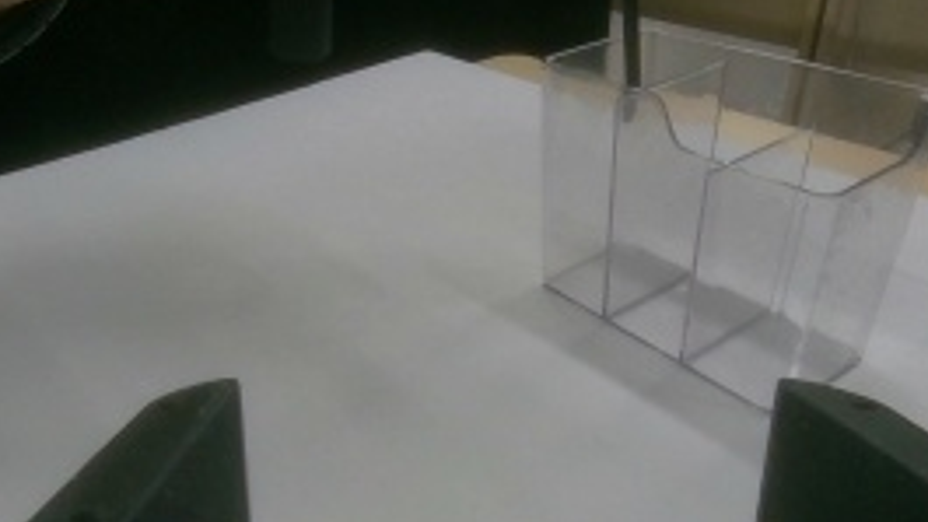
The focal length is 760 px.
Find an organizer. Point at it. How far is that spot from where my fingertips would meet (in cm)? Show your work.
Where the fingertips would meet: pixel (493, 418), depth ~ 11.2 cm
Organizer: pixel (744, 180), depth ~ 24.0 cm
Forward = object depth - fingertip depth = 24.0 - 11.2 = 12.8 cm
Right of the fingertips ~ 9.0 cm
Down from the fingertips ~ -6.8 cm
Distance = sqrt(forward**2 + right**2 + down**2) = sqrt(12.8**2 + 9.0**2 + (-6.8)**2) = 17.1 cm
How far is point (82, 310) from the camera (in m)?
0.369
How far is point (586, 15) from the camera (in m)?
1.298
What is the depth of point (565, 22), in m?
1.268
